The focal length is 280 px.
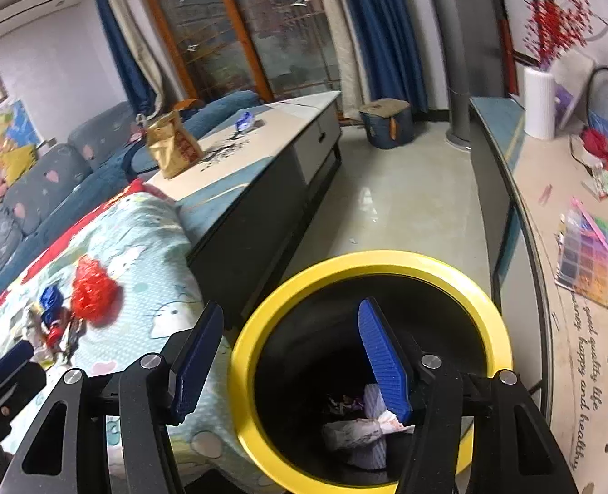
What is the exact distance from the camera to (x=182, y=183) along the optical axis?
938 mm

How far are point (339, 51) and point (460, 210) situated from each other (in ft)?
4.172

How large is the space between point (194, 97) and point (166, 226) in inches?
101.14

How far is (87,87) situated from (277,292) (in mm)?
3608

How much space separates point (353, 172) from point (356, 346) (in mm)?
1235

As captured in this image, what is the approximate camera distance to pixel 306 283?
1.050 ft

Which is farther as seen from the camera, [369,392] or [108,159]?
[108,159]

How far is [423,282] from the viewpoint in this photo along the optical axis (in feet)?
0.953

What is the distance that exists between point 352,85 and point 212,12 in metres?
1.478

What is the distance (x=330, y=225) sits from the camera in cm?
119.8

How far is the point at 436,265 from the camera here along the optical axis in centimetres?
27.9

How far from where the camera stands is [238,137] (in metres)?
1.145

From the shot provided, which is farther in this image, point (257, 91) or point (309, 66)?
point (257, 91)

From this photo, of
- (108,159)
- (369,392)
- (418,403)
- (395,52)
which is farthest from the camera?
(108,159)

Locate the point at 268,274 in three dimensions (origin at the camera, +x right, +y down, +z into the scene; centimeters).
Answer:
(-12.0, 9.2, 95.2)

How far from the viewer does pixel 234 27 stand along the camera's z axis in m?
1.748

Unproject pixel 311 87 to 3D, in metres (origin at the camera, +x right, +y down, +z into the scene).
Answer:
(0.084, -1.353, 2.108)

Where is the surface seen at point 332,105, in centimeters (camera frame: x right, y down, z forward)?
(15.8, -73.4, 131.8)

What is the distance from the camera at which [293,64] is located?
1.997m

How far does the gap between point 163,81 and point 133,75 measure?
1.064 ft

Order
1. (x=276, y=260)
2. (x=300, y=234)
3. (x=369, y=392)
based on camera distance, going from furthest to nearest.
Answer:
(x=300, y=234)
(x=276, y=260)
(x=369, y=392)

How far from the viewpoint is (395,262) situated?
304mm

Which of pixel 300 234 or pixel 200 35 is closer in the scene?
pixel 300 234
